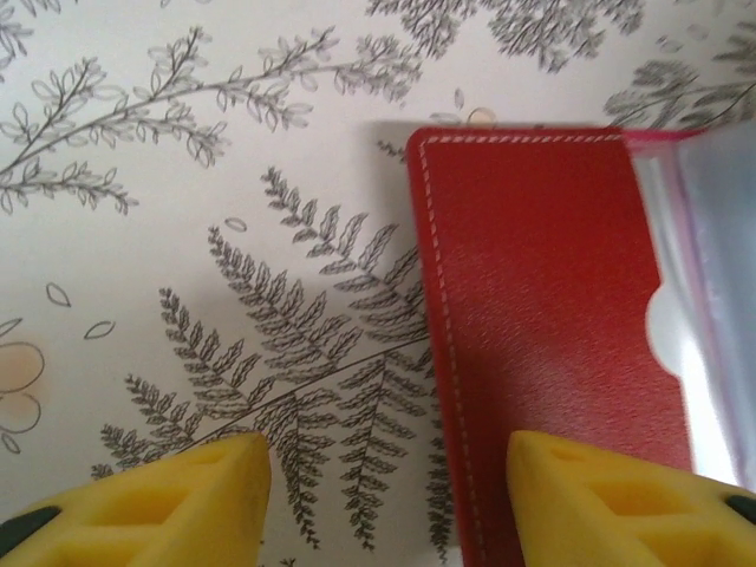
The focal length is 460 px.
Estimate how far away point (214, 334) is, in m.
0.11
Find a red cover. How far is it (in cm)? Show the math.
Pixel: (539, 265)
Endpoints: (434, 352), (643, 323)
Apparent span = sqrt((643 - 434)**2 + (352 - 323)**2) = 211 px
Real span ~ 4.9 cm
Depth = focal length * real span / apparent span = 460 * 4.9 / 211 = 10.7 cm
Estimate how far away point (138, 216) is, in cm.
10.8
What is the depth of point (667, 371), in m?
0.10
